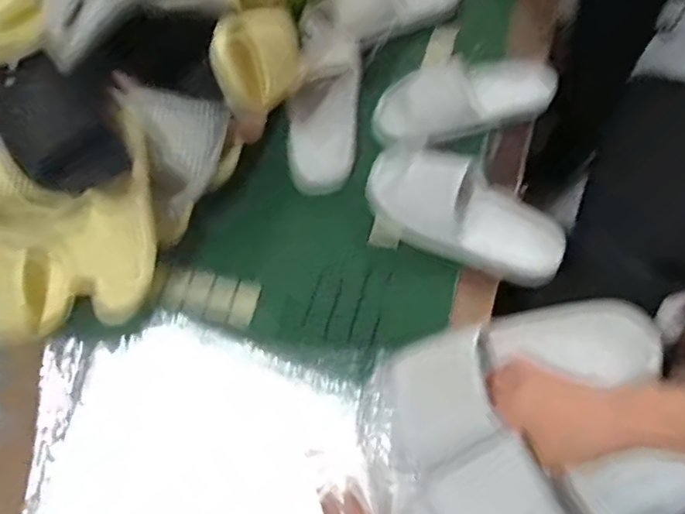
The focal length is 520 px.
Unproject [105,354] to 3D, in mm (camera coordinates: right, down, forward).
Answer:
(-261, 108, 587)

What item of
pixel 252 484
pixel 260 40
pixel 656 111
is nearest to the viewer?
pixel 252 484

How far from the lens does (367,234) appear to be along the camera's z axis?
69.4 cm

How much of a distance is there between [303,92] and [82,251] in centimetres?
37.4

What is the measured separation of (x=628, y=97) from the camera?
1.20 metres

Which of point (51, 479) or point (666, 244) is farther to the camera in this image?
point (666, 244)

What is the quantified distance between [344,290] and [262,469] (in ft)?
0.74

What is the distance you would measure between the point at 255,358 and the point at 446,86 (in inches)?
18.27

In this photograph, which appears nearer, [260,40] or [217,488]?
[217,488]

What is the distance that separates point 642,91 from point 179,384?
119.3 cm

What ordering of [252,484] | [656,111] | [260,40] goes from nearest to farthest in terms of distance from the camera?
[252,484] < [260,40] < [656,111]

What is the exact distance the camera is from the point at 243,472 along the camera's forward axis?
56.0cm

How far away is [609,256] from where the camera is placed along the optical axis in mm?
885

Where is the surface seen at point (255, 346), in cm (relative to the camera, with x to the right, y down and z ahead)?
(-10.0, 10.4, 60.5)

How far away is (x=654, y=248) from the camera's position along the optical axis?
4.185 ft

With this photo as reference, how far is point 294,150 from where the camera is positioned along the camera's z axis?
72.6cm

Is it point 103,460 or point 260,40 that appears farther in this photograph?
point 260,40

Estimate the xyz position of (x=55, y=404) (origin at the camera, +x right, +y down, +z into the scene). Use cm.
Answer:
(-30.9, 15.9, 57.5)

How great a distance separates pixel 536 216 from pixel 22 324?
63.5 centimetres

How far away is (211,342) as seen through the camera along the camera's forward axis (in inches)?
23.55

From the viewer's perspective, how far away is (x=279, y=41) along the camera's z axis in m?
0.65

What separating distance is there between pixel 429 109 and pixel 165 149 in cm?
36.5

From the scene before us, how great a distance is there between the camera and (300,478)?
0.54 metres
